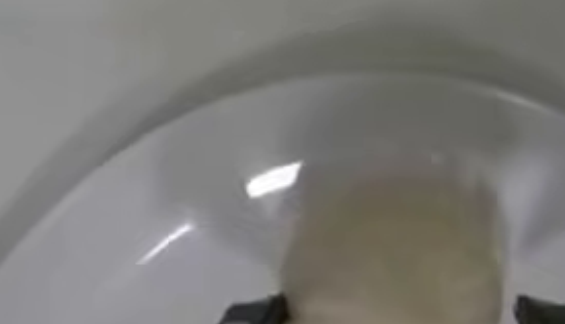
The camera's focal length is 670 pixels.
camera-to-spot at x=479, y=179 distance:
0.243 meters
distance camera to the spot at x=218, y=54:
0.261 meters
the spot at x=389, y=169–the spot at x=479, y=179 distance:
0.034 meters
